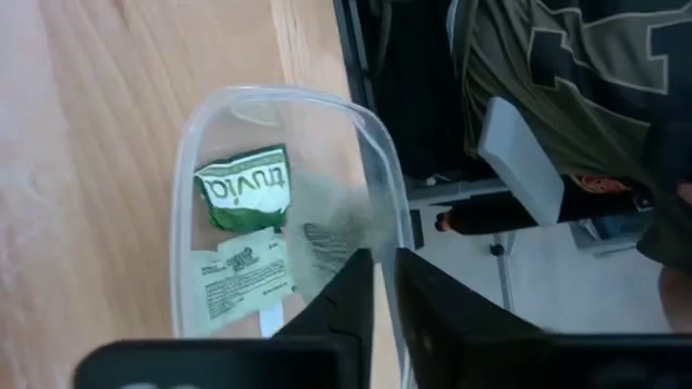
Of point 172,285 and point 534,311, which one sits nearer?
point 172,285

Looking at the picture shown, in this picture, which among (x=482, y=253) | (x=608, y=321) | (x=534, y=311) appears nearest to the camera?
(x=482, y=253)

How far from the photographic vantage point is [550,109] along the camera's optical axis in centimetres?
53.0

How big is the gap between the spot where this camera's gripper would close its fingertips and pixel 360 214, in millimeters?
105

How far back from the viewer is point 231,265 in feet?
0.521

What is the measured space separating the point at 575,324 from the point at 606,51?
2103 mm

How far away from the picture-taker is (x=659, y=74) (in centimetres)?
42.8

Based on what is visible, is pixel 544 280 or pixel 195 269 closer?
pixel 195 269

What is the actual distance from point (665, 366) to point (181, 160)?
0.520ft

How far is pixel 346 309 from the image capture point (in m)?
0.067

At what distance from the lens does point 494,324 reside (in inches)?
2.39

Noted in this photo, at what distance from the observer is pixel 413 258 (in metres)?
0.096

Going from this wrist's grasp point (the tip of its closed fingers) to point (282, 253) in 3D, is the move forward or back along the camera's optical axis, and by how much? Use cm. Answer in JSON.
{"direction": "forward", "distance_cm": 6.8}

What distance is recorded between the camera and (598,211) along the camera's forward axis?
2.248ft

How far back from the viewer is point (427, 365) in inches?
2.98

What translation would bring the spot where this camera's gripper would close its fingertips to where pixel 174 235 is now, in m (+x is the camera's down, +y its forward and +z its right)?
(-0.004, 0.035, -0.083)

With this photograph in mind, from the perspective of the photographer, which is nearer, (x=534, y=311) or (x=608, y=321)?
(x=534, y=311)

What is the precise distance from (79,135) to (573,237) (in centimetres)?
173.1

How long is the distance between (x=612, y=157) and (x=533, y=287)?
159.2cm

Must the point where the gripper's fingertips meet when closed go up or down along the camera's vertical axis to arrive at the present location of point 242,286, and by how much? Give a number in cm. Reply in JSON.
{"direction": "down", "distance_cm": 2.2}

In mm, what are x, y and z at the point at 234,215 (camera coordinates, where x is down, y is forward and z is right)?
(8, 161, -53)

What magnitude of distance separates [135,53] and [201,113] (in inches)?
1.33

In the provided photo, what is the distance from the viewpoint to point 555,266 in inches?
78.91

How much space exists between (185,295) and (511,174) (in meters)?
0.478

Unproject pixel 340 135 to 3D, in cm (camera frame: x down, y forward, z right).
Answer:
(-3.8, 21.2, -0.5)

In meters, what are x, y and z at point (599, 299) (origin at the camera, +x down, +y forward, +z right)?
(0.645, 2.191, 1.586)

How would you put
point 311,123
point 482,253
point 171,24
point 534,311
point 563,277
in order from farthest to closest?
point 563,277 → point 534,311 → point 482,253 → point 311,123 → point 171,24
